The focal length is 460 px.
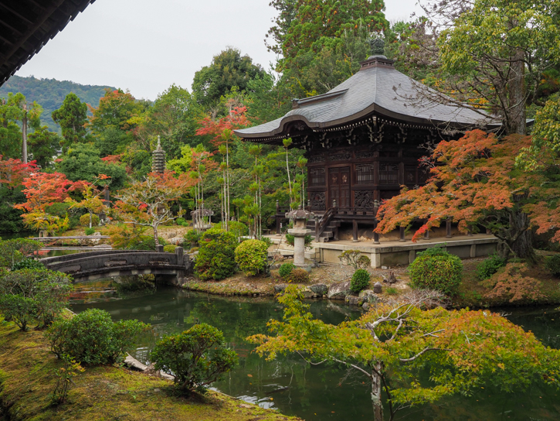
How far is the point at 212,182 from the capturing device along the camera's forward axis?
2421 cm

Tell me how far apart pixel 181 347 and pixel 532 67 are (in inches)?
467

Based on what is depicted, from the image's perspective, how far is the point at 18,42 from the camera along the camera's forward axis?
3.89 m

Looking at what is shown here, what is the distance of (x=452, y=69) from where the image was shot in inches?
418

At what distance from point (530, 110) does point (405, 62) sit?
591 centimetres

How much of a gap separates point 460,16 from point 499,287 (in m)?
6.48

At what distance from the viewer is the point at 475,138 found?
1169 cm

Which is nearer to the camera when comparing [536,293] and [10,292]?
[10,292]

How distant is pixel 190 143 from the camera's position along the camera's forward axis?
1173 inches

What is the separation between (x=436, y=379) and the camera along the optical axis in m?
5.08

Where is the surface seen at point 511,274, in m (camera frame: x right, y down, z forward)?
(5.70, 1.57, 11.14)

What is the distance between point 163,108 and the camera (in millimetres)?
31842

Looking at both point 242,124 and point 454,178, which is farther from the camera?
point 242,124

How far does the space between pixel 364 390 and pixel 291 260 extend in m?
8.81

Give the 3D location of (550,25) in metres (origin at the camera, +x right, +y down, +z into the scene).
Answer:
(5.61, -3.84, 9.39)

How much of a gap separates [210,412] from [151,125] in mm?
29152

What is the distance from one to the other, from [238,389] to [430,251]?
6691mm

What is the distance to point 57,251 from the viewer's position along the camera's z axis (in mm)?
22639

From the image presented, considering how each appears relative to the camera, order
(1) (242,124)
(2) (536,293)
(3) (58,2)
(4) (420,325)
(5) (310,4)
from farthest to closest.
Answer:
1. (5) (310,4)
2. (1) (242,124)
3. (2) (536,293)
4. (4) (420,325)
5. (3) (58,2)

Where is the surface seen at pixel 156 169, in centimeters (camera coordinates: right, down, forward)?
(-665, -218, 2461)

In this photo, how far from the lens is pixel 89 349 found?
18.3 feet

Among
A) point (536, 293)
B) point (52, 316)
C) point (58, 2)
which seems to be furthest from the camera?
point (536, 293)

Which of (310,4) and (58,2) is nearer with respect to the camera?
(58,2)
